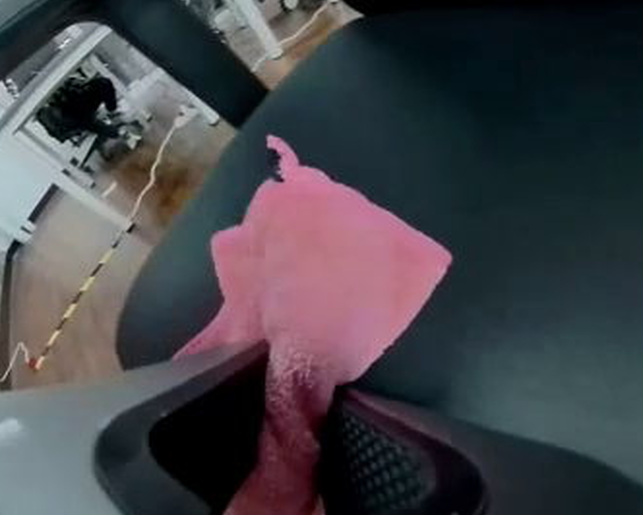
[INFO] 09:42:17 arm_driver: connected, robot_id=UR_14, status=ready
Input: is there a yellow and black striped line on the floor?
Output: Yes, there's one on the floor at the left.
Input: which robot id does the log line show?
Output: The robot id is UR_14.
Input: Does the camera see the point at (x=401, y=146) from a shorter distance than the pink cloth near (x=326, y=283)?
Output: no
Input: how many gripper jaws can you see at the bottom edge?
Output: Two
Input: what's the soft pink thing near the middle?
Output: It's a pink cloth.
